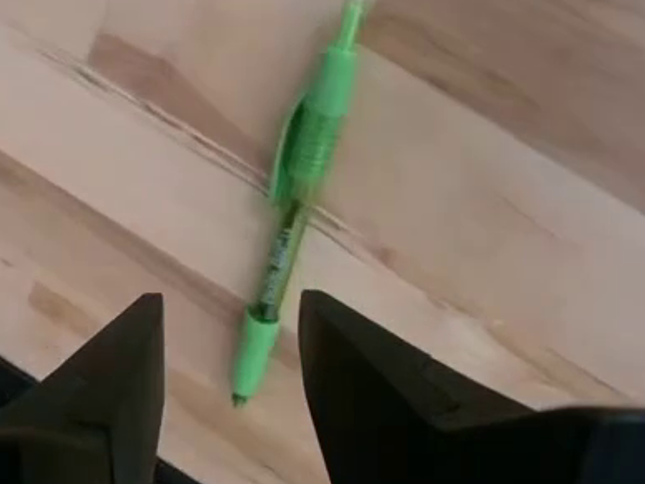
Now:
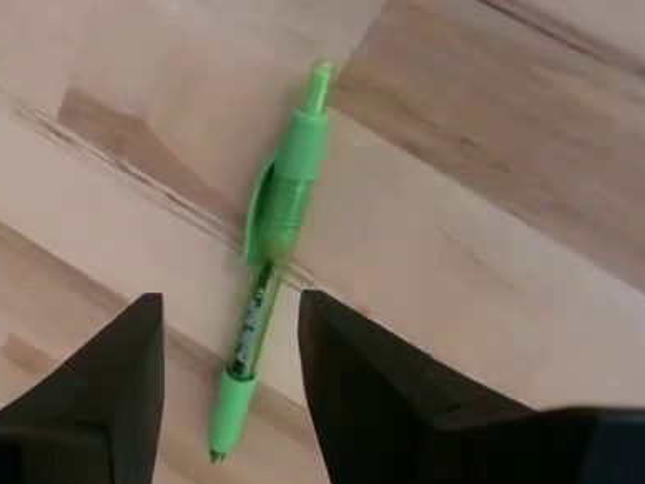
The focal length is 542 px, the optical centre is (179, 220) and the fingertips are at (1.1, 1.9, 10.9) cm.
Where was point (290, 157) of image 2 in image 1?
[321, 93]
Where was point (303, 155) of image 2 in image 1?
[334, 91]
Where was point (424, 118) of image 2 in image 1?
[452, 53]
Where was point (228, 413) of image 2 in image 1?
[251, 356]
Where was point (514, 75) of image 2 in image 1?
[546, 6]
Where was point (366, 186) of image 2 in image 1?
[393, 123]
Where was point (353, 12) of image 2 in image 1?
out of view
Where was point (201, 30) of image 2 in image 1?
out of view
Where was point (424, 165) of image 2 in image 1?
[450, 100]
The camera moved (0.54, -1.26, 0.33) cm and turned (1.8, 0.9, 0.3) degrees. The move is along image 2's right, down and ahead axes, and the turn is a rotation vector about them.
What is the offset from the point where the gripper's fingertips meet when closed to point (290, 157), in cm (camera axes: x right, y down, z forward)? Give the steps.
In image 1: (321, 93)
Lens distortion: small
Corrected for the turn = (321, 93) rotated by (-1.8, -0.9, -0.3) degrees = (310, 111)
Disparity in y = 111 - 157 = -46 px
Pixels from centre = 111 - 220 = -109 px
Depth = (focal length * move down - pixels from centre * move ahead) / disparity = (542 * (-1.26) - (-109) * 0.33) / (-46) = (-682.92 - (-35.97)) / (-46) = -646.95 / (-46) = 14.1 cm
Right of the camera = (x - centre x) * depth / focal length = (290 - 179) * 14.1 / 542 = 2.9 cm
Down from the camera = (y - centre y) * depth / focal length = (157 - 220) * 14.1 / 542 = -1.6 cm
From the fingertips = (right, down, depth) - fingertips = (2.9, -1.6, 14.1) - (1.1, 1.9, 10.9) = (1.8, -3.5, 3.2) cm
Between the fingers? no
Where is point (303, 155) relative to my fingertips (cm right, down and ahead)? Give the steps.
In image 1: (334, 91)
Lens distortion: small
Corrected for the turn = (334, 91) rotated by (-1.8, -0.9, -0.3) degrees = (323, 109)
Disparity in y = 109 - 155 = -46 px
Pixels from centre = 109 - 220 = -111 px
Depth = (focal length * move down - pixels from centre * move ahead) / disparity = (542 * (-1.26) - (-111) * 0.33) / (-46) = (-682.92 - (-36.63)) / (-46) = -646.29 / (-46) = 14.0 cm
Right of the camera = (x - centre x) * depth / focal length = (303 - 179) * 14.0 / 542 = 3.2 cm
Down from the camera = (y - centre y) * depth / focal length = (155 - 220) * 14.0 / 542 = -1.7 cm
From the fingertips = (right, down, depth) - fingertips = (3.2, -1.7, 14.0) - (1.1, 1.9, 10.9) = (2.1, -3.6, 3.1) cm
Between the fingers? no
